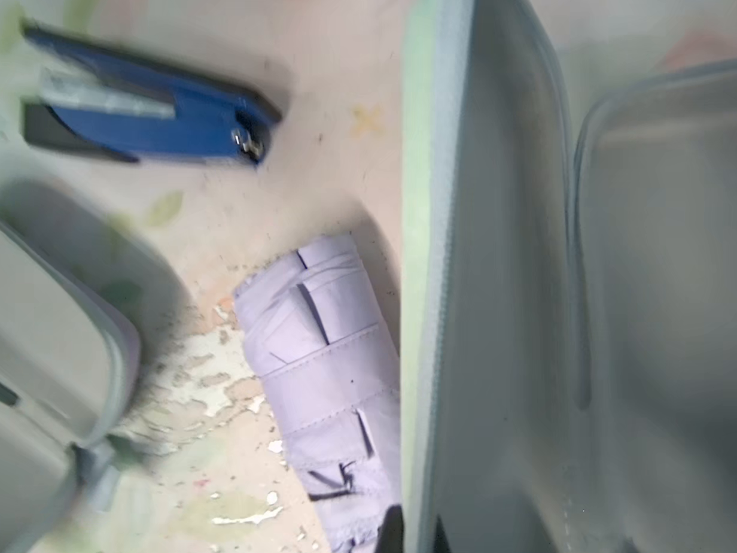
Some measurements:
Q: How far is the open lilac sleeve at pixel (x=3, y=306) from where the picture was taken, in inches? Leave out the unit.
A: 9.9
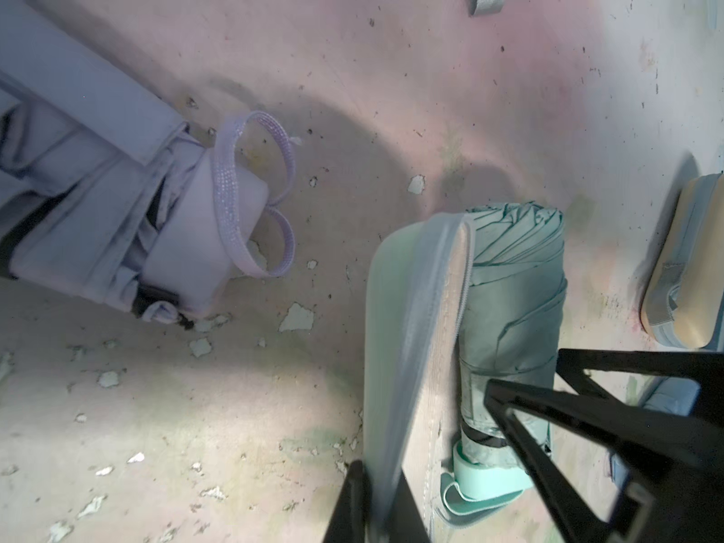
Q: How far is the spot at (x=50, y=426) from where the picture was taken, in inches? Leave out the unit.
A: 4.2
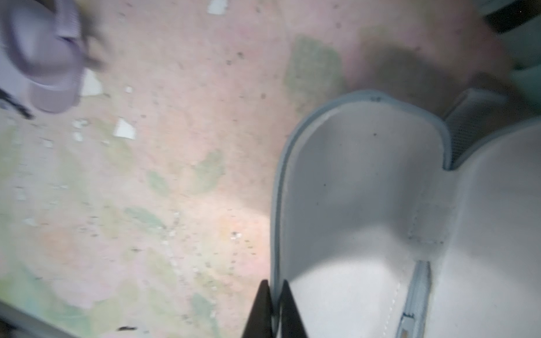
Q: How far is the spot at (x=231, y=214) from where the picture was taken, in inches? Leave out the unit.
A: 5.2
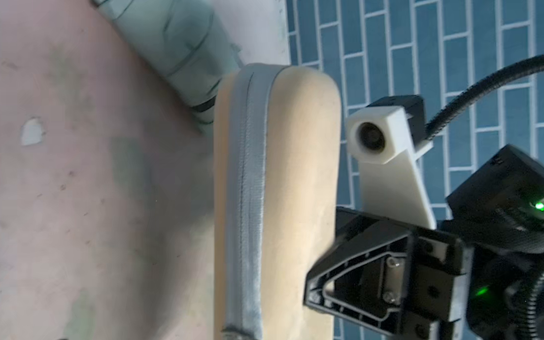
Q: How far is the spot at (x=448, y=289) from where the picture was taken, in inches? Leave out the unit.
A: 8.7
